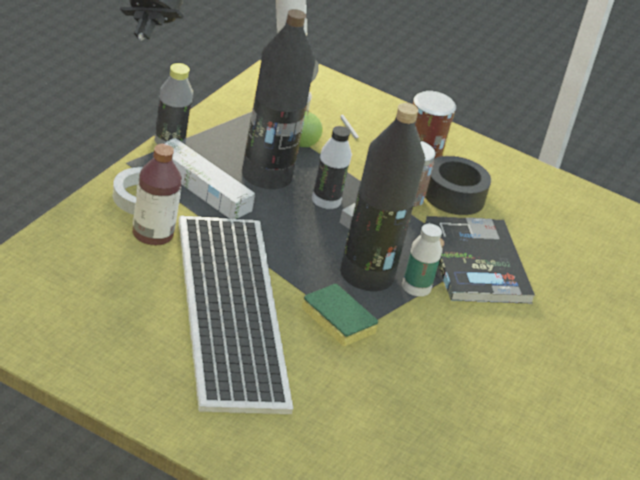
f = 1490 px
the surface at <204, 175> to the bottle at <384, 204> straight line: 0.4 metres
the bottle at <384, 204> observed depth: 2.2 metres
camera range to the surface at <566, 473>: 2.1 metres
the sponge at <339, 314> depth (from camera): 2.2 metres
